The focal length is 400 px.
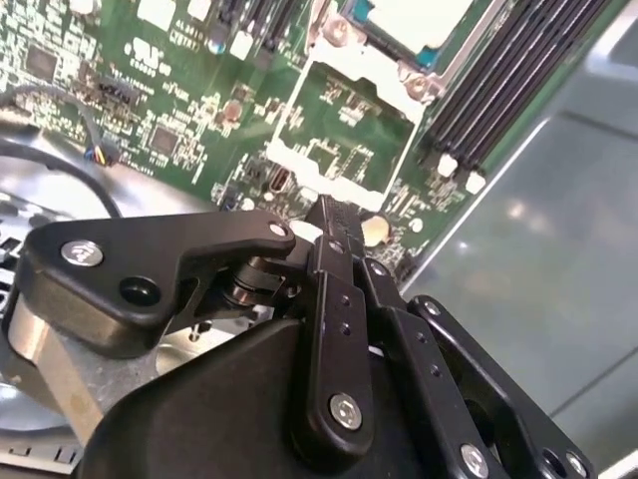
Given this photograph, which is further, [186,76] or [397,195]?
[397,195]

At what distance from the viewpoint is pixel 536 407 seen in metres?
0.10

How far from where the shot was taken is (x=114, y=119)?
0.19 meters

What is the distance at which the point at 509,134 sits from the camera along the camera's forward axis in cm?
21.1

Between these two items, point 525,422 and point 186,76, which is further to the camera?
point 186,76

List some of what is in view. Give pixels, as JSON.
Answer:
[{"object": "cpu cover", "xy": [317, 173]}]

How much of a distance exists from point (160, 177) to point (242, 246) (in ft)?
0.42

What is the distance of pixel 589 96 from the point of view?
7.29 inches

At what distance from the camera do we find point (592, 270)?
15.2 cm

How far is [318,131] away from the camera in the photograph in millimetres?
202

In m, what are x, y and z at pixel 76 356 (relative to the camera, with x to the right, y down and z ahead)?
(-0.039, 0.019, 0.063)

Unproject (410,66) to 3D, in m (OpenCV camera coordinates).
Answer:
(0.043, -0.081, 0.185)

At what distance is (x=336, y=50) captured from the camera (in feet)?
0.58

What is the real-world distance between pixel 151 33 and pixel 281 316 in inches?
5.56

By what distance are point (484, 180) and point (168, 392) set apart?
0.641ft

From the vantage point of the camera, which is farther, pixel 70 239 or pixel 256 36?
pixel 256 36

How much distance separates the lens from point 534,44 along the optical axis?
0.620 feet

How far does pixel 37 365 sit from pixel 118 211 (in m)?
0.17
